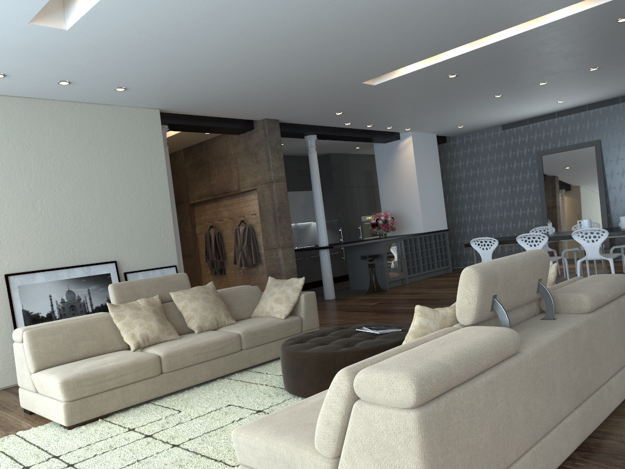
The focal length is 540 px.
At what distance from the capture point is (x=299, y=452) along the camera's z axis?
2.02 metres

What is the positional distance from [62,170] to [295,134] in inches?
165

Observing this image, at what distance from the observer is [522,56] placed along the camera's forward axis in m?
6.54

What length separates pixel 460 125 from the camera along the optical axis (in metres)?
10.9

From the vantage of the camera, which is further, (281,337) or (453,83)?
(453,83)

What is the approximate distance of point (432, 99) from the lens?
826 centimetres

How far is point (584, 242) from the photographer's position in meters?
6.87

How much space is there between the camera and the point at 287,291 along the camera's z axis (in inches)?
214

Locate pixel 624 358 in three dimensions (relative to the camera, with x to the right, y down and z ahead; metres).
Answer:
(1.76, 0.70, 3.05)

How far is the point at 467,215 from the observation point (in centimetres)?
1222

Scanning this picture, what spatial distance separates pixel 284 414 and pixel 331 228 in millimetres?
10371

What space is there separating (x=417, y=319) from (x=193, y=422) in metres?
1.94

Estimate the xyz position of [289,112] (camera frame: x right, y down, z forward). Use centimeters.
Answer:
(-34, -180, 797)

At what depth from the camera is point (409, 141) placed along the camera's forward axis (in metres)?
11.0

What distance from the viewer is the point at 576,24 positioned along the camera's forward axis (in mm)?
5595

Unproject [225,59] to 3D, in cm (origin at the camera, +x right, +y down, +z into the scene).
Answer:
(-87, -174, 539)

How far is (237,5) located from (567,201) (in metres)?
8.54

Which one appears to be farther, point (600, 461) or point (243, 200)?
point (243, 200)

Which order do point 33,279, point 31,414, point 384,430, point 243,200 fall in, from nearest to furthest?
point 384,430, point 31,414, point 33,279, point 243,200

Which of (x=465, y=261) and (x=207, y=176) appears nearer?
(x=207, y=176)

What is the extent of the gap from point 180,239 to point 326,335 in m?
6.37

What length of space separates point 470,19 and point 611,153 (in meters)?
6.43

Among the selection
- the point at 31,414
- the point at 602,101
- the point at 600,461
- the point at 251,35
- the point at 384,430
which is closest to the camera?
the point at 384,430
